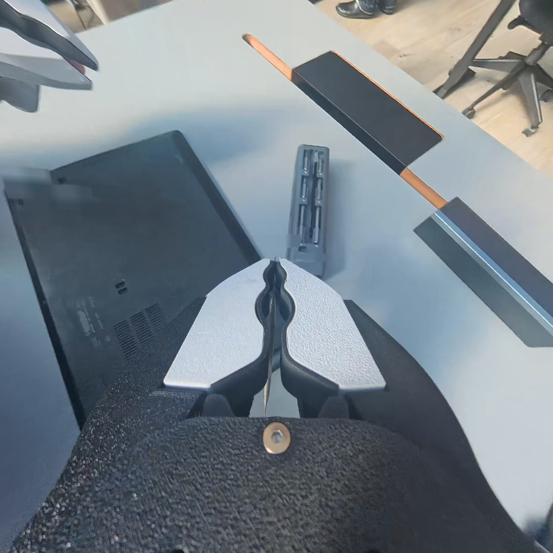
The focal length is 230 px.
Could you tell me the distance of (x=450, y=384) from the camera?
24.1 centimetres

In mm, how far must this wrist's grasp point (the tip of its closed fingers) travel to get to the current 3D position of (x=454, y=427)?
108

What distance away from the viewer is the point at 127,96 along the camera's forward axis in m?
0.35

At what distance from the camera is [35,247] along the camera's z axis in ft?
0.82

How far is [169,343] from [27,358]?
0.861ft

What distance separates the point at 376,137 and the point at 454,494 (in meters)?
0.41

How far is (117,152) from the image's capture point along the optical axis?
0.30 meters

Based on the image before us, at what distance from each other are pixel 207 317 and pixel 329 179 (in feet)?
0.95

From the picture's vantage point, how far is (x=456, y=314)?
266mm

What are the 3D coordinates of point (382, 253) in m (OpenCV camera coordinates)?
(0.131, -0.028, 0.285)

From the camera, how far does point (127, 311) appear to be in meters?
0.23

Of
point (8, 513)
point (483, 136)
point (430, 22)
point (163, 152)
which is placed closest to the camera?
point (8, 513)

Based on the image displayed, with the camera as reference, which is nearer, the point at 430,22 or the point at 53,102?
the point at 53,102

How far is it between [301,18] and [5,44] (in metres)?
0.49

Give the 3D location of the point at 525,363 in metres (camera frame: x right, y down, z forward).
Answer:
(0.271, 0.094, 0.252)

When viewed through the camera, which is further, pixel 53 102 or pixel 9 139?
pixel 53 102

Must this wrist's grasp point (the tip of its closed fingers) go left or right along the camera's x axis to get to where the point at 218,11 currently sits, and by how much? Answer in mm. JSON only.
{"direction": "left", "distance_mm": 106}

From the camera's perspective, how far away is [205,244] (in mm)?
262

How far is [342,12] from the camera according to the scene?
1738 mm

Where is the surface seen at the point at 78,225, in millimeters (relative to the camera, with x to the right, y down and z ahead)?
(-221, -58, 260)

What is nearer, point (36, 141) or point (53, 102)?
point (36, 141)

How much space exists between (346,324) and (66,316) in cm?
27.2

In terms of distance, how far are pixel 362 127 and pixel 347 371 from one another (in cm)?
39.5

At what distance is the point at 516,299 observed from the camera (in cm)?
23.7

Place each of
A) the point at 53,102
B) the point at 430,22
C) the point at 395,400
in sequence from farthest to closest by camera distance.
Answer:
the point at 430,22
the point at 53,102
the point at 395,400

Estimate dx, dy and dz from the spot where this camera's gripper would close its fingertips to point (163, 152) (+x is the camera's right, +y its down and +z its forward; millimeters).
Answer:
(-146, -153, 158)

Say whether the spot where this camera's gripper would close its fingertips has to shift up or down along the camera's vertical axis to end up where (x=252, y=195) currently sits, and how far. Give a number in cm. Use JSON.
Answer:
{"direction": "up", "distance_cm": 9.7}
